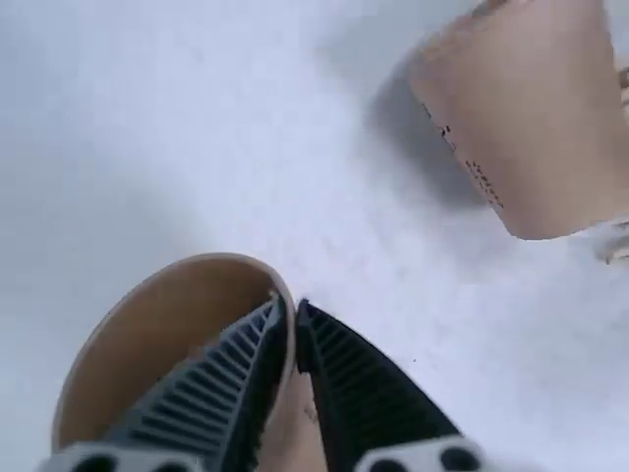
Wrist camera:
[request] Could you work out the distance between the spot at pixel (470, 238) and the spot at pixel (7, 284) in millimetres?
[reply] approx. 257 mm
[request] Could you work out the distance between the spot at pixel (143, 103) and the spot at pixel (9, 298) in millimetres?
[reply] approx. 145 mm
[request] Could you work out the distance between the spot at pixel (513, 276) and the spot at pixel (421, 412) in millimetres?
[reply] approx. 154 mm
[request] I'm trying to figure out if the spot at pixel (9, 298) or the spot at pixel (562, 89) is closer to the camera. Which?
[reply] the spot at pixel (562, 89)
